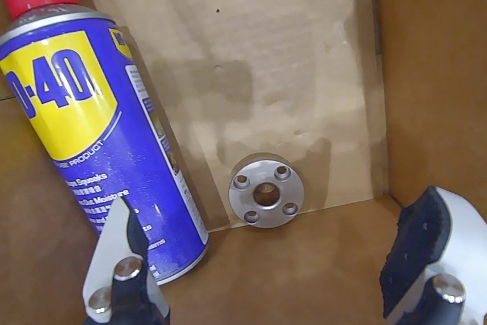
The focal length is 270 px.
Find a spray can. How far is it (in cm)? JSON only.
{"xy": [96, 122], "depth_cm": 13.7}
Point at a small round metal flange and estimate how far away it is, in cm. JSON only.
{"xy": [265, 197], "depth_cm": 20.5}
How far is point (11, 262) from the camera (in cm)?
12.7
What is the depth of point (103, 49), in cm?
13.4
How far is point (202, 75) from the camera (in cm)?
18.3
